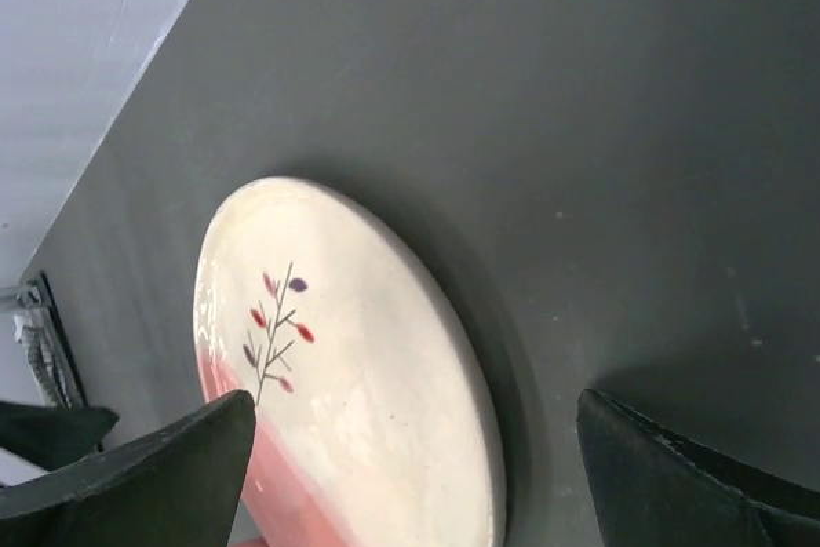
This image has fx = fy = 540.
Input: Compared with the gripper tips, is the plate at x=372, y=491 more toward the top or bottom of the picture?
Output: bottom
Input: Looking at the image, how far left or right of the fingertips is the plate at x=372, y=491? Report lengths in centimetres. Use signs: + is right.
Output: -2.0
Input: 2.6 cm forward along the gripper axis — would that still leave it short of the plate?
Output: nope
